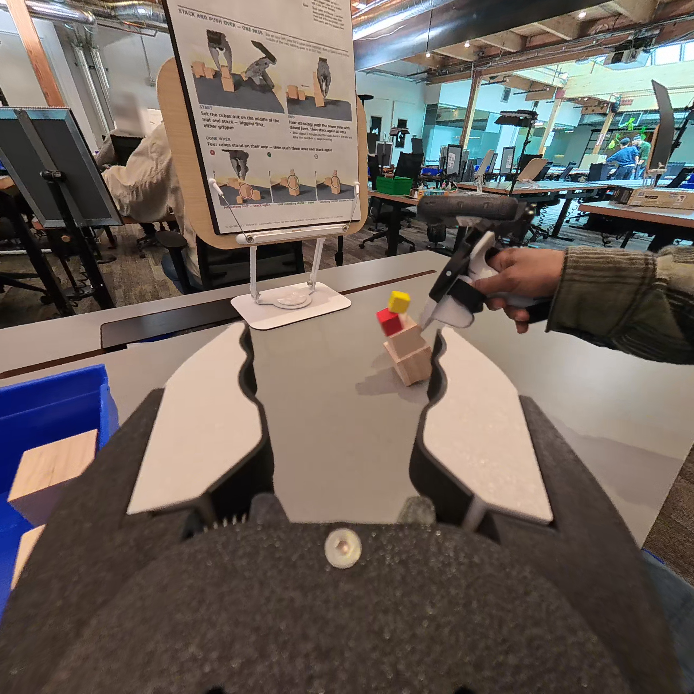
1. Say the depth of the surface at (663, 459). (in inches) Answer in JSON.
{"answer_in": 13.2}
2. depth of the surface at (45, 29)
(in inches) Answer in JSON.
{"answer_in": 162.3}
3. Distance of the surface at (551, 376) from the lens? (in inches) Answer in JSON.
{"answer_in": 18.1}
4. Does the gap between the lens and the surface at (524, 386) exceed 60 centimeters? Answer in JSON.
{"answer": false}
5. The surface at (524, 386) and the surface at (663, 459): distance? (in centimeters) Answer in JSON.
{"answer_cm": 15.6}
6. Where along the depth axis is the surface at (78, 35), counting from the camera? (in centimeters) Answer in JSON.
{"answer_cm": 438.4}
